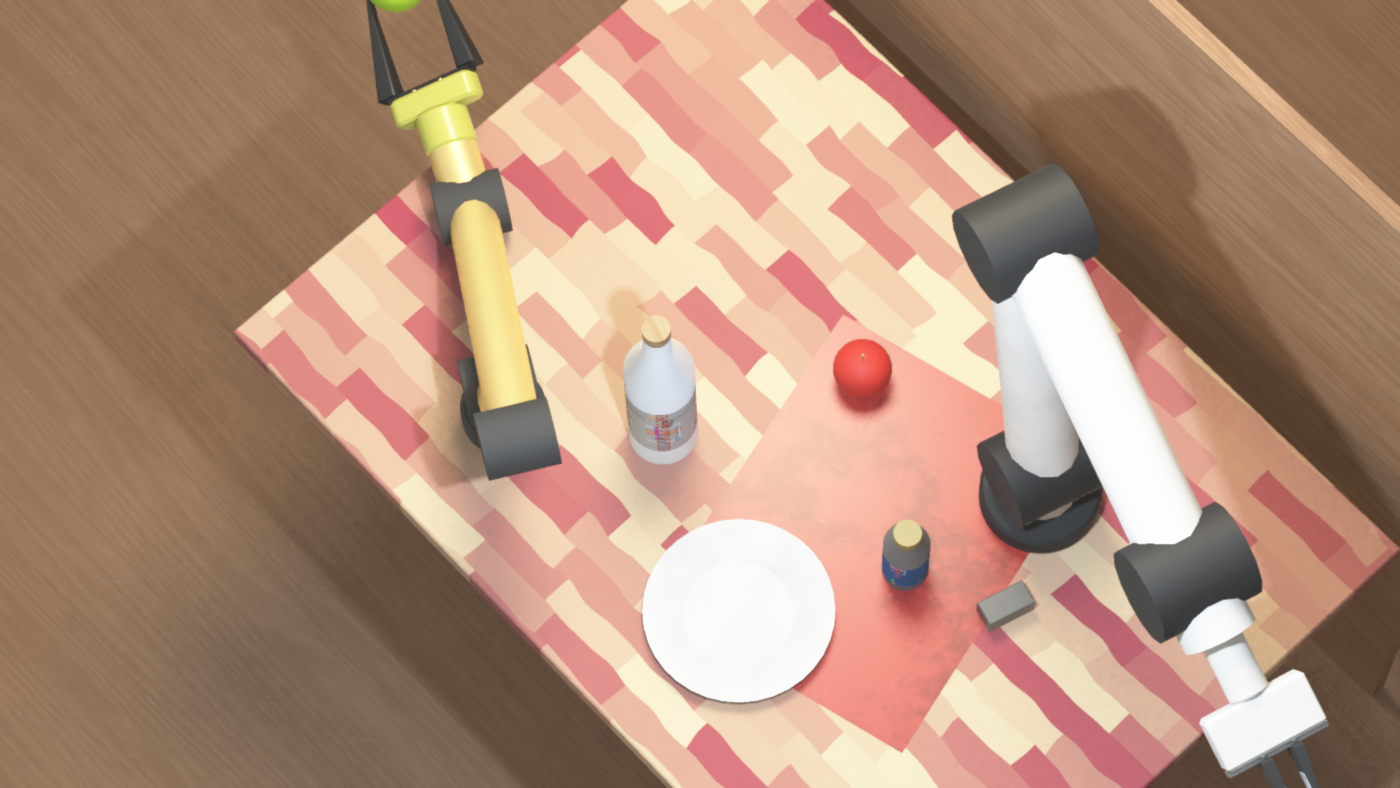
point (241,552)–the plate @ (738,610) distance (feet)	3.0
the block @ (1005,606)–point (60,323) distance (feet)	4.7
the bottle @ (660,395)–point (74,239) distance (feet)	4.1
point (465,172)–point (776,625) distance (feet)	2.0
